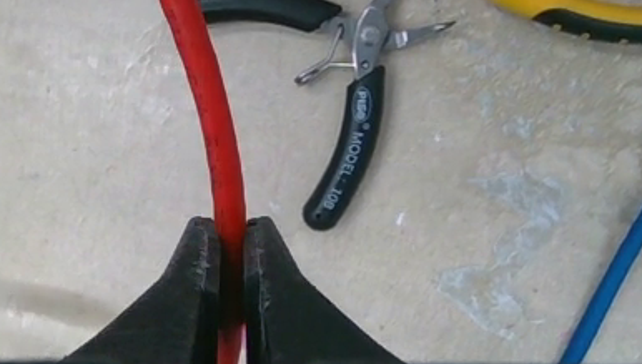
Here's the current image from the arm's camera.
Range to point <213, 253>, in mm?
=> Somewhere near 119 mm.
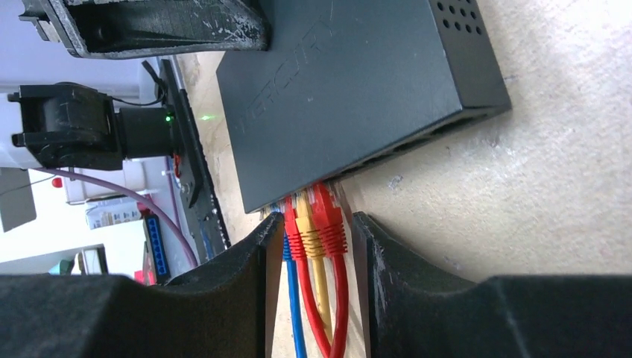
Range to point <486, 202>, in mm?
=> Somewhere near 101 mm.
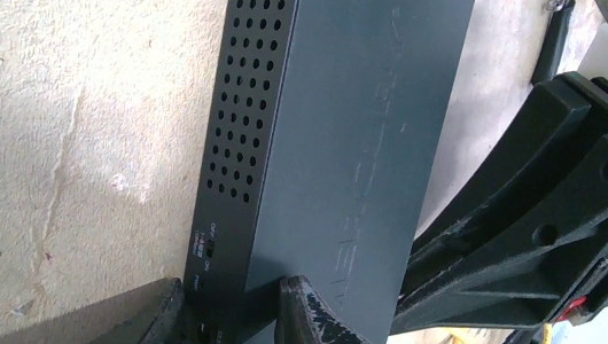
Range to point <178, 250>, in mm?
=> Somewhere near 143 mm.
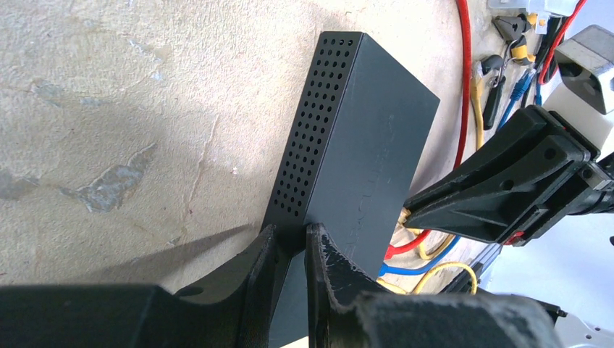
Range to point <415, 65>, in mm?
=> Somewhere near 218 mm.
